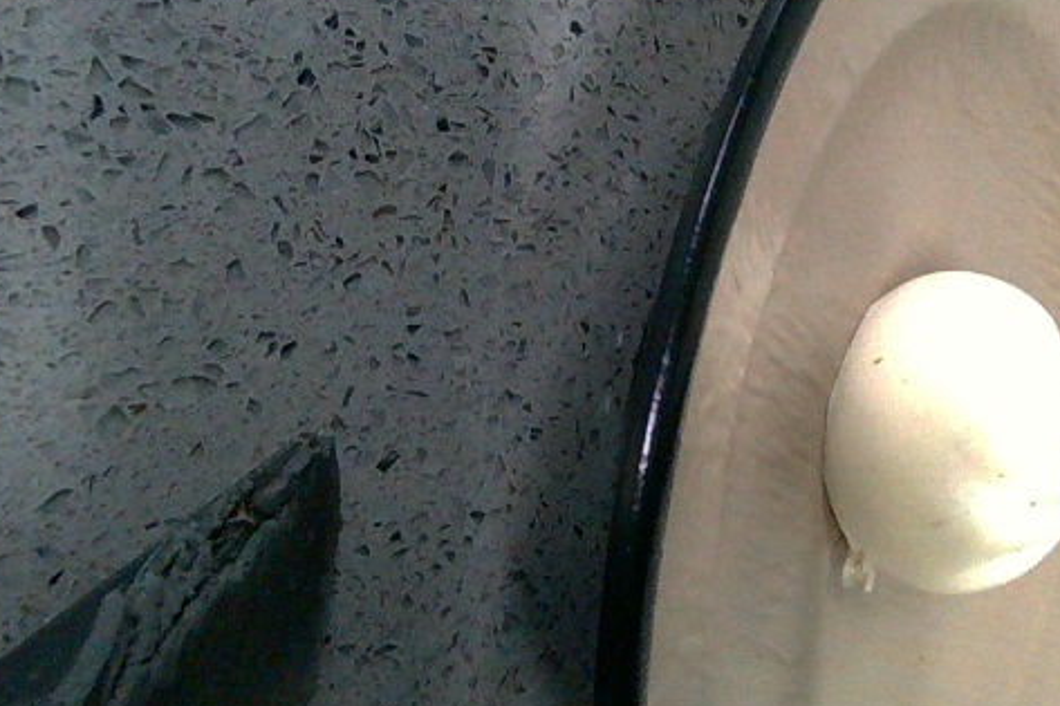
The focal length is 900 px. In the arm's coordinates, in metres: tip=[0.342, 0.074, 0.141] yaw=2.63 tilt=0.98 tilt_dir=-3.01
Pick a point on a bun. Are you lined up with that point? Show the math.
Bun: at (953, 435)
Going straight down, the gripper lands at: (450, 419)
Error right in the picture ≈ 0.061 m
Error up in the picture ≈ -0.004 m
Picture right, in the arm's axes = (cos(yaw), sin(yaw)) = (cos(2.63), sin(2.63)) = (-0.872, 0.490)
Picture up, in the arm's axes = (-sin(yaw), cos(yaw)) = (-0.490, -0.872)
Move = error right × picture right + error up × picture up = 0.061 × (-0.872, 0.490) + (-0.004) × (-0.490, -0.872) = (-0.051, 0.033) m
New position = tip + move = (0.342, 0.074) + (-0.051, 0.033) = (0.291, 0.107) m
Length of the move = √((-0.051)² + 0.033²) = 0.061 m
Lined up (within 0.02 m)? 0.061 ≥ 0.02, so no
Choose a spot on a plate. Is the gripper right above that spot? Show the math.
Plate: at (772, 453)
Going straight down, the gripper lands at: (450, 419)
Error right in the picture ≈ 0.050 m
Error up in the picture ≈ -0.009 m
Picture right, in the arm's axes = (cos(yaw), sin(yaw)) = (cos(2.63), sin(2.63)) = (-0.872, 0.490)
Picture up, in the arm's axes = (-sin(yaw), cos(yaw)) = (-0.490, -0.872)
Move = error right × picture right + error up × picture up = 0.050 × (-0.872, 0.490) + (-0.009) × (-0.490, -0.872) = (-0.039, 0.032) m
New position = tip + move = (0.342, 0.074) + (-0.039, 0.032) = (0.303, 0.106) m
Length of the move = √((-0.039)² + 0.032²) = 0.050 m
Lined up (within 0.02 m)? 0.050 ≥ 0.02, so no
